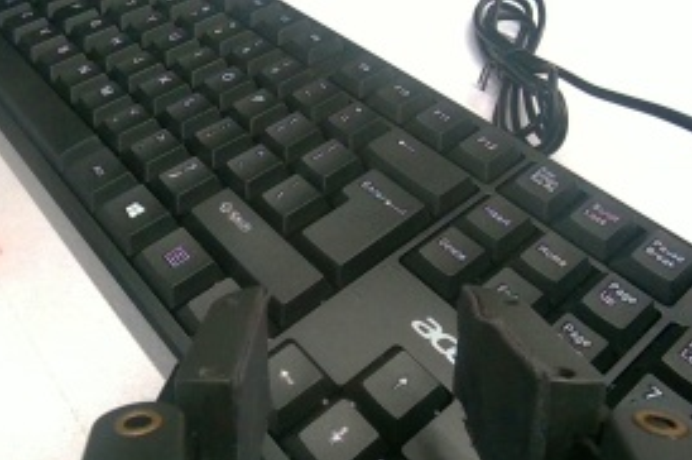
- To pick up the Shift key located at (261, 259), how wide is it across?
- 1.6 cm
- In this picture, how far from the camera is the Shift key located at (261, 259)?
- 15.0 cm
